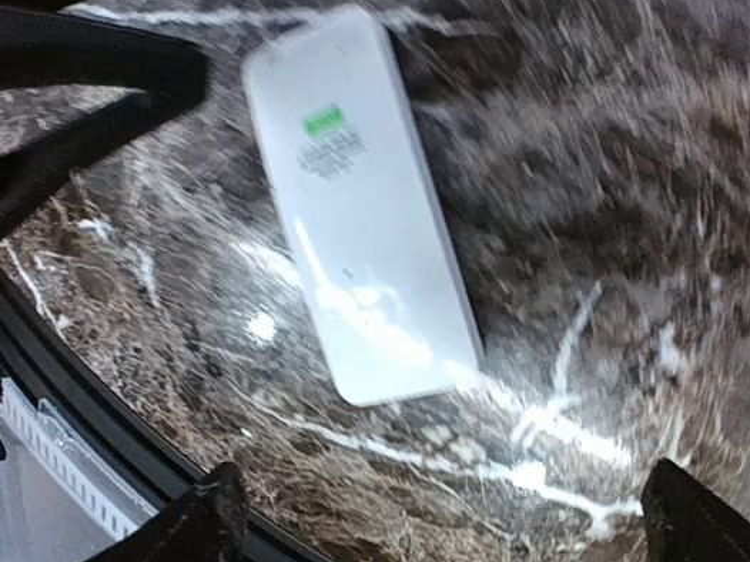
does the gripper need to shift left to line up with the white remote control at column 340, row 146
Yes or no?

Yes

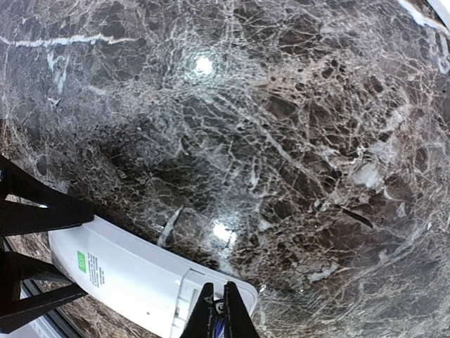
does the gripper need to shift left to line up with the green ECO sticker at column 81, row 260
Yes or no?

Yes

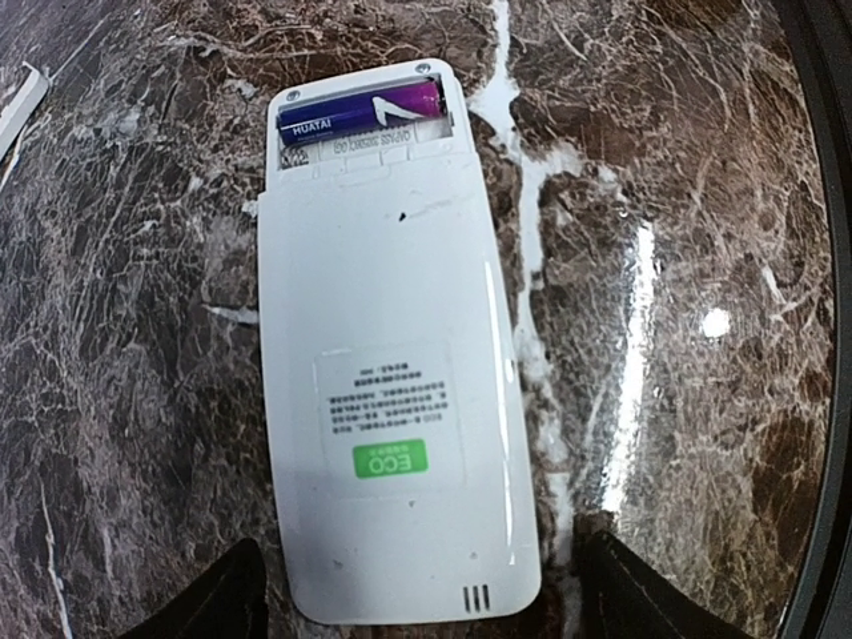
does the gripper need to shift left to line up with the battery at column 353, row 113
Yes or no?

Yes

